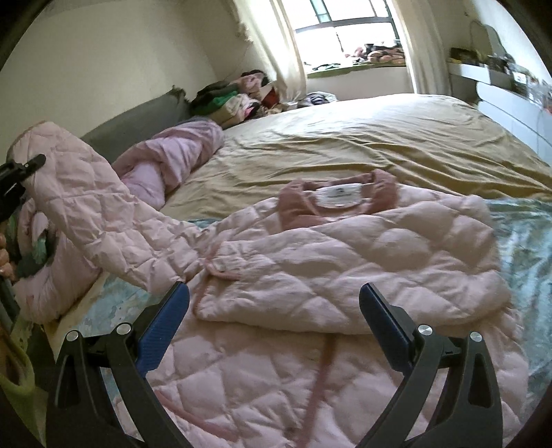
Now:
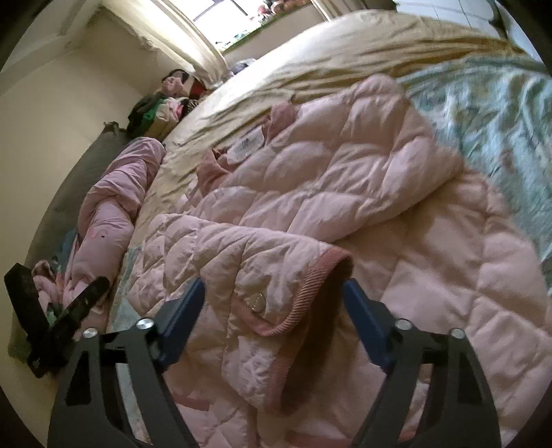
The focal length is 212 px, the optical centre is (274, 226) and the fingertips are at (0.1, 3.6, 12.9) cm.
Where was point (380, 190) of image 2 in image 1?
[463, 303]
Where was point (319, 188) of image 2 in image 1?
[420, 282]
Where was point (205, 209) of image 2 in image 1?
[294, 244]
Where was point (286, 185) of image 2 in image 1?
[391, 266]
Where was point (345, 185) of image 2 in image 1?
[441, 288]
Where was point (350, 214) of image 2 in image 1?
[441, 314]
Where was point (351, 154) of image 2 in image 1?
[449, 263]
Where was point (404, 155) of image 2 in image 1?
[483, 281]
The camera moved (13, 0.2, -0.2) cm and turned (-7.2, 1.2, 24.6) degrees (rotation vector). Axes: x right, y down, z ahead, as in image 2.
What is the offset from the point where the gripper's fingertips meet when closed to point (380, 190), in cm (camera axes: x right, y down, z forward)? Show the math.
Same point in image 1: (463, 303)
Lens distortion: too large to triangulate
Estimated depth ≈ 16.1 cm
Right of the camera ≈ 8.9 cm
Down from the camera ≈ -3.0 cm
From the fingertips = (right, down, depth) - fingertips = (8.9, -3.0, 16.1) - (0.1, 3.6, 12.9) = (8.8, -6.6, 3.2) cm
If I closed now, would that point be between the fingertips? no
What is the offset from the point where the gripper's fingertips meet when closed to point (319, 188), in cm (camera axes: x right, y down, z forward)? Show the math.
Same point in image 1: (420, 282)
Lens distortion: too large to triangulate
Estimated depth ≈ 21.0 cm
Right of the camera = (x - centre x) * depth / focal length = (319 - 274) * 21.0 / 212 = 4.5 cm
Down from the camera = (y - centre y) * depth / focal length = (188 - 226) * 21.0 / 212 = -3.8 cm
From the fingertips = (right, down, depth) - fingertips = (4.5, -3.8, 21.0) - (0.1, 3.6, 12.9) = (4.4, -7.4, 8.1) cm
If I closed now, would that point be between the fingertips? no
